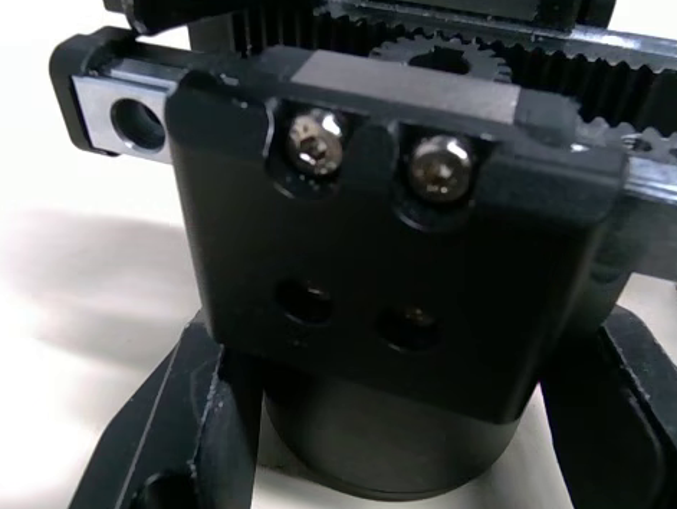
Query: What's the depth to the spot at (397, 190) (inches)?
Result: 2.0 in
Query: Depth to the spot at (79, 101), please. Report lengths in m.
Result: 0.066 m
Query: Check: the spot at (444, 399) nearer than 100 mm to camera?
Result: Yes
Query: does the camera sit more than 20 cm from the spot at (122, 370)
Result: No
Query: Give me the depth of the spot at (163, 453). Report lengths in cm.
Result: 5.9 cm
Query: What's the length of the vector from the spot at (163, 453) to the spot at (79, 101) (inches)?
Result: 1.6 in
